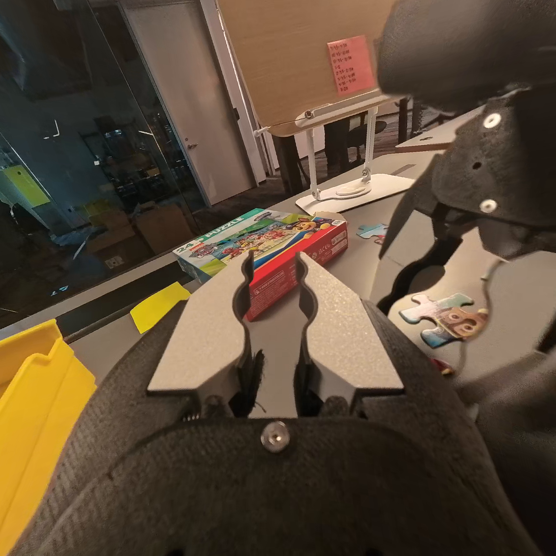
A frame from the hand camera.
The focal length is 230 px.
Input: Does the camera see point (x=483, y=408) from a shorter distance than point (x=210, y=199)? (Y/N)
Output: Y
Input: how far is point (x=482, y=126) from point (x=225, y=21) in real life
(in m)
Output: ~0.42 m
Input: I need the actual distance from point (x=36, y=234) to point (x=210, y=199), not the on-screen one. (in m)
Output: ~2.33 m
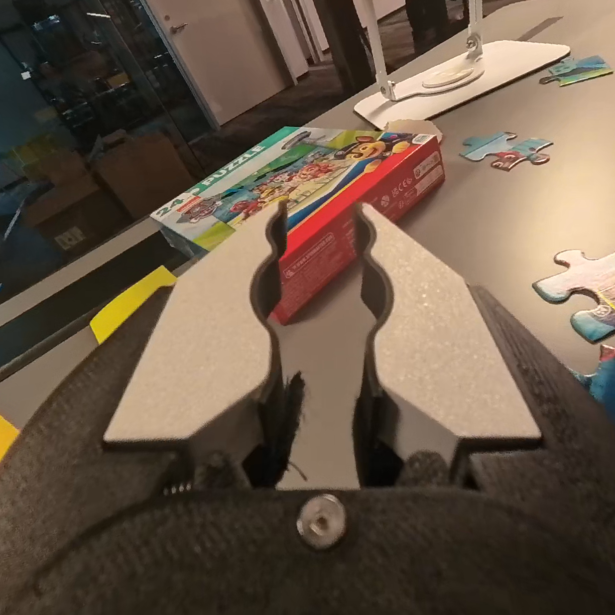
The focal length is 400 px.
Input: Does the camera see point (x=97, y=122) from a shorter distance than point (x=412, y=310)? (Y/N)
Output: N
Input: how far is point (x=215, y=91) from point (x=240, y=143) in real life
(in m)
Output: ~1.00 m
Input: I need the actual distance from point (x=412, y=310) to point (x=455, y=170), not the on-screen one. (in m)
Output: ~0.27 m
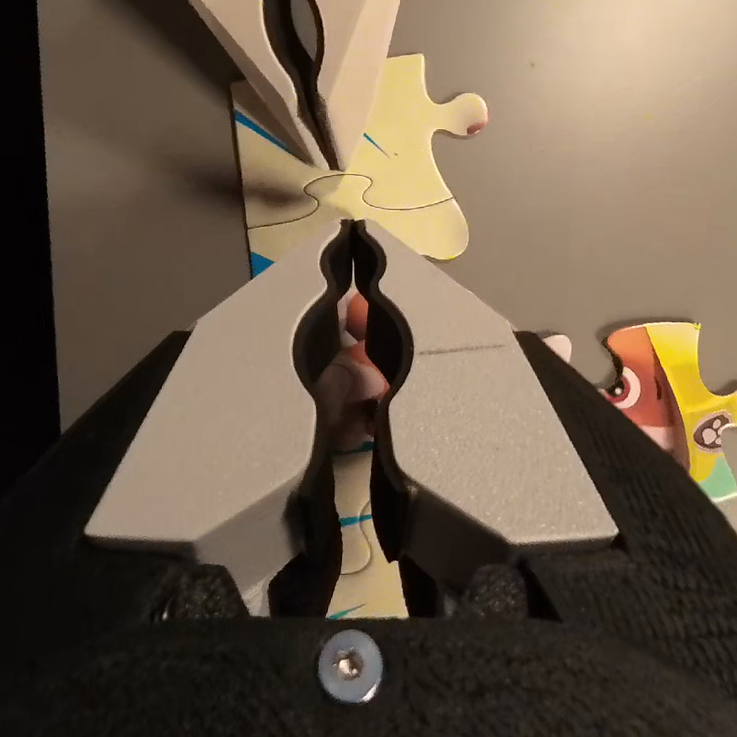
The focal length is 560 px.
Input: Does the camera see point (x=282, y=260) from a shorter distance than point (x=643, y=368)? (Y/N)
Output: Y
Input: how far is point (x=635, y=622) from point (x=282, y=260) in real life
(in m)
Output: ~0.08 m
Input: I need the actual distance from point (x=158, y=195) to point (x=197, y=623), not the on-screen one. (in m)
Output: ~0.13 m
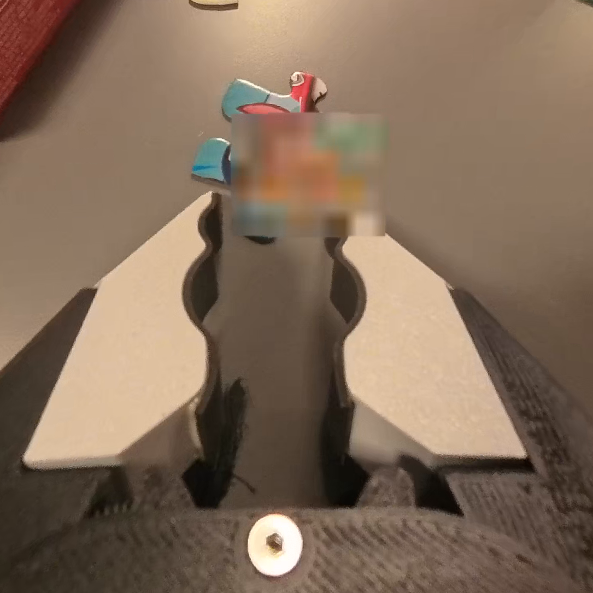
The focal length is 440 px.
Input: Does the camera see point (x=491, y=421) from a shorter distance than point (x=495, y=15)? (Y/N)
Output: Y
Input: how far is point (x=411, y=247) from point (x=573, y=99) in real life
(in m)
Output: ~0.10 m
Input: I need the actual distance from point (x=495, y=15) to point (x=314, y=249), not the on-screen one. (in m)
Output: ~0.13 m
